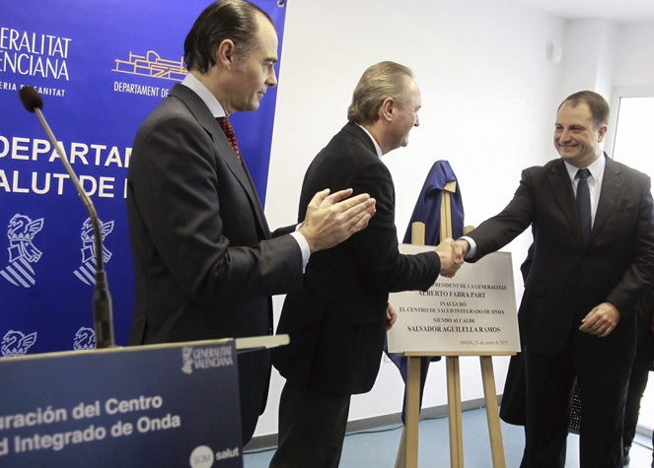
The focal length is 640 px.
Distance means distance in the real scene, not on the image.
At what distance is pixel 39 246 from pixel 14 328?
0.29 metres

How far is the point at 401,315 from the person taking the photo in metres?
2.47

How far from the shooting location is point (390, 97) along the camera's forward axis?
80.5 inches

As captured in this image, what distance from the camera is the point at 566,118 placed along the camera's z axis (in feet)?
8.68

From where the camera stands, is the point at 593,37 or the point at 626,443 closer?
the point at 626,443

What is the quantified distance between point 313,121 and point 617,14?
2444 mm

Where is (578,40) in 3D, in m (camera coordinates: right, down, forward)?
(1.82, -1.40, 4.64)

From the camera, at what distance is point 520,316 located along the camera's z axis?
9.30 ft

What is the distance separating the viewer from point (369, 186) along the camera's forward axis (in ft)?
6.16

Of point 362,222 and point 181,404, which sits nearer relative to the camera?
point 181,404

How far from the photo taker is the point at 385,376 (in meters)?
3.89

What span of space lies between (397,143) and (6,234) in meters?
1.34

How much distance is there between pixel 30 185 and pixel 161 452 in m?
1.57

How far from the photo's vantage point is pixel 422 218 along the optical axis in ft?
9.08

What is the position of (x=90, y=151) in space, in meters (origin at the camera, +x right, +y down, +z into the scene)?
(-0.84, -0.29, 2.27)

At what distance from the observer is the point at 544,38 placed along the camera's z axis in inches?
180

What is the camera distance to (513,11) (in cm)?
433

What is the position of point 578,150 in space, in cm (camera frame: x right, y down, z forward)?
(103, -34, 263)

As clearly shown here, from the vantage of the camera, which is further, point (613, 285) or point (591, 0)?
point (591, 0)

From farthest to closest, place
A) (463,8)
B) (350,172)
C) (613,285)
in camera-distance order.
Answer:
(463,8)
(613,285)
(350,172)

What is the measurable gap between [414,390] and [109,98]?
5.13 ft

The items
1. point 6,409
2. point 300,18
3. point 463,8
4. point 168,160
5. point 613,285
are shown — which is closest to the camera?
point 6,409

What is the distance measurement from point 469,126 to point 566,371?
6.41ft
